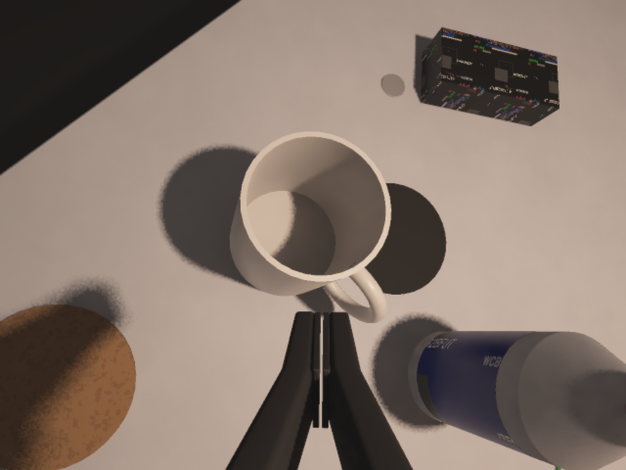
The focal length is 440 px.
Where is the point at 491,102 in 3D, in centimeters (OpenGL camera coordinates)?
(15.3, 11.3, -37.5)

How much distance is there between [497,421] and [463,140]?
242mm

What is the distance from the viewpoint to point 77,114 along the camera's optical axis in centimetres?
92.5

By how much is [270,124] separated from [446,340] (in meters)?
0.209

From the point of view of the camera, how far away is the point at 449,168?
1.243ft

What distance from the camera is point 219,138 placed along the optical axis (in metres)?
0.336

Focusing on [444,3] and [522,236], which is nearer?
[522,236]

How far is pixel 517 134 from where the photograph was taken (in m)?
0.404

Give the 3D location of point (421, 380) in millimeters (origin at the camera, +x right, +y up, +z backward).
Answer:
(77, -103, -311)

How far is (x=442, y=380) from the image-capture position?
0.284m

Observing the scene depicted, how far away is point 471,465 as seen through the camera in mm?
330

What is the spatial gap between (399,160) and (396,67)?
87 mm

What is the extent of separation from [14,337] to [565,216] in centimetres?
44.1

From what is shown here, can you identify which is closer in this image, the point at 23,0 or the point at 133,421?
the point at 133,421

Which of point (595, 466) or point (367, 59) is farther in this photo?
point (367, 59)

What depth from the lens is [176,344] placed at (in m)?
0.299

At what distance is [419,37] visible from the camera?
0.400 meters
